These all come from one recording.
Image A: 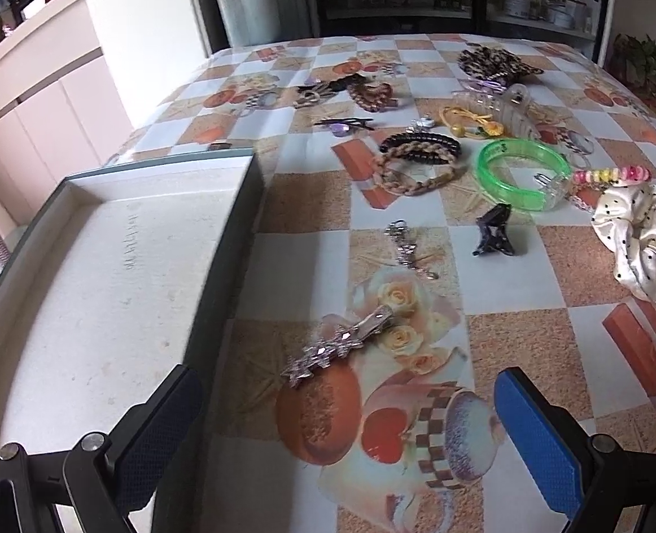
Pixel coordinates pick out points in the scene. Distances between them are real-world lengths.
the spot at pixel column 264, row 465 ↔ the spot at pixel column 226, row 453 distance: 21 mm
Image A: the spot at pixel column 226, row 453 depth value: 146 mm
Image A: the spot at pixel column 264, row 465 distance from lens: 141 mm
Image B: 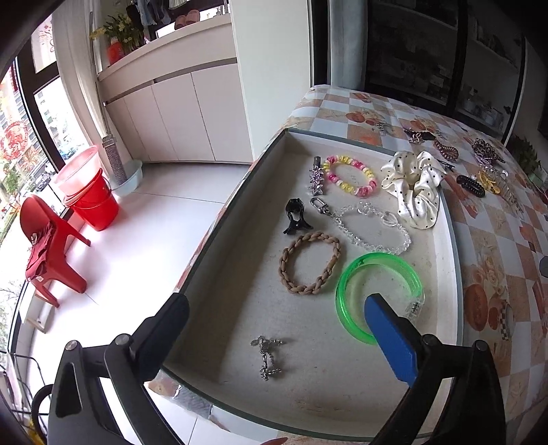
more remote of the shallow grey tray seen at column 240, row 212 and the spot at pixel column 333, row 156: the spot at pixel column 333, row 156
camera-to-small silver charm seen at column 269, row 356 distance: 135 mm
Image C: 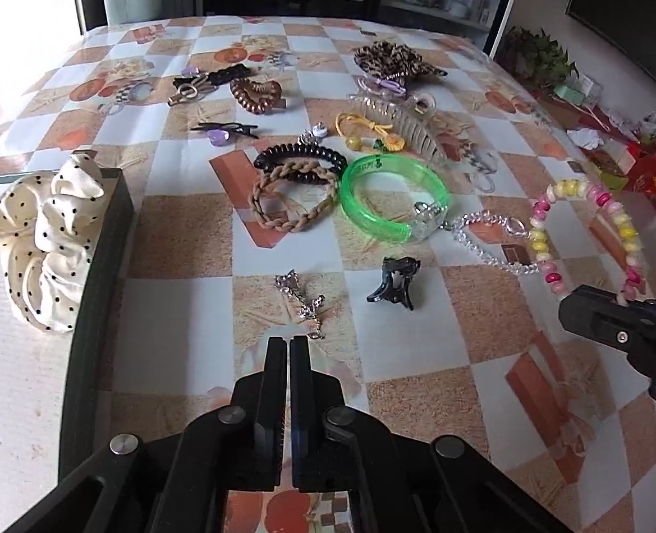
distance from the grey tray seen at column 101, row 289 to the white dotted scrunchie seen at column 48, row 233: 41 mm
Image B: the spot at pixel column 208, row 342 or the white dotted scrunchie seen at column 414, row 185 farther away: the white dotted scrunchie seen at column 414, row 185
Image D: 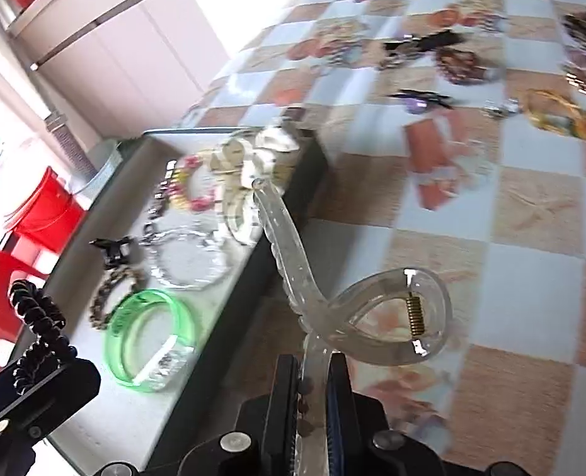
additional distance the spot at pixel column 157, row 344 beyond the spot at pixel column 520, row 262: 64 mm
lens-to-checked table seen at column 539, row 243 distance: 203 mm
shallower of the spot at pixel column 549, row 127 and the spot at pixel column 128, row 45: the spot at pixel column 549, row 127
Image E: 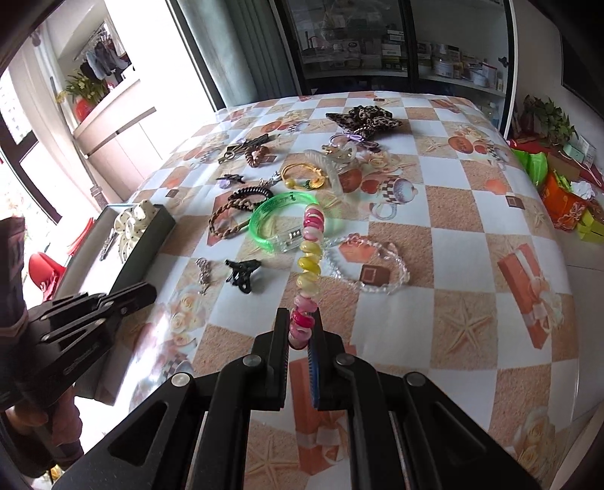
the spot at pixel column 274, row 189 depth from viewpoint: 288 mm
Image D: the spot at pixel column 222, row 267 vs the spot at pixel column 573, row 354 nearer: the spot at pixel column 573, row 354
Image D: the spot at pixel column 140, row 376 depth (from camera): 251 mm
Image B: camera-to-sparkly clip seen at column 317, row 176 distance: 234 mm
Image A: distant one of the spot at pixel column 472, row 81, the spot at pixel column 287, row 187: the spot at pixel column 472, row 81
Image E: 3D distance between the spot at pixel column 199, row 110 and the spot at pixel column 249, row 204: 656 mm
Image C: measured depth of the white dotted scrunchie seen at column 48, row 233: 130 mm
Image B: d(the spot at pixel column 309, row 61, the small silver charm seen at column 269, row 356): 762 mm
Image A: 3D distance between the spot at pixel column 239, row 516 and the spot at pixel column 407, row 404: 96 mm
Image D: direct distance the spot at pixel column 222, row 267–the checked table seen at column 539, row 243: 218 mm
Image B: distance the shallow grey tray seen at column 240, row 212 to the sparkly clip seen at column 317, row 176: 101 mm
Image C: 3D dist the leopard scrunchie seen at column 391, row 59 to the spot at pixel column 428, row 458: 373 mm
